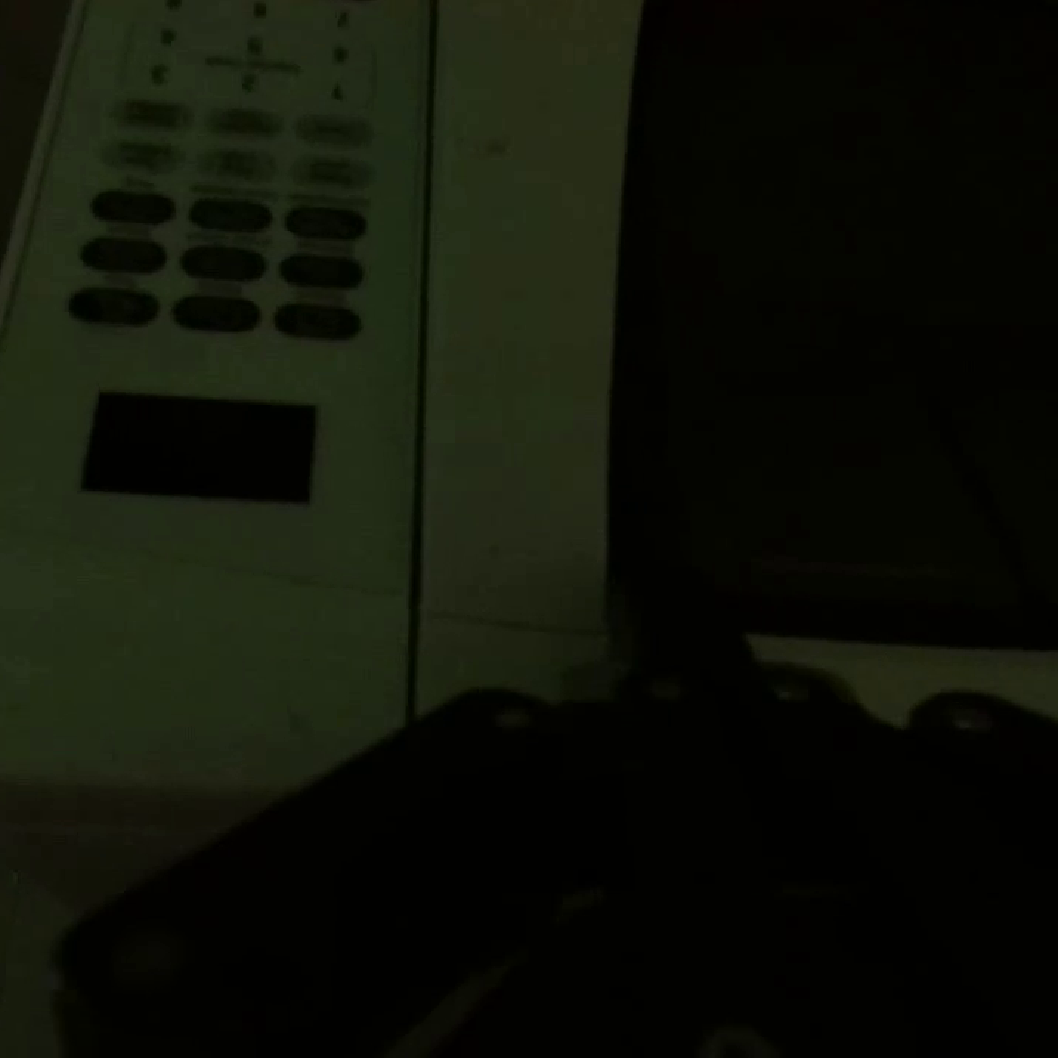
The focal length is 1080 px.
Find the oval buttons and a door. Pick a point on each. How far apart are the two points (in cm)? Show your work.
Oval buttons: at (222, 263), depth ≈ 20.2 cm
Door: at (927, 334), depth ≈ 22.1 cm
Gap across the image ≈ 14.0 cm
Depth gap = 22.1 - 20.2 = 1.9 cm
Distance = sqrt(gap across the image^2 + depth gap^2) = sqrt(14.0^2 + 1.9^2) = 14.1 cm
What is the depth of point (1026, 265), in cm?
23.4
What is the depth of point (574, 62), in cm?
23.8
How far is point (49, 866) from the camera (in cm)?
18.5
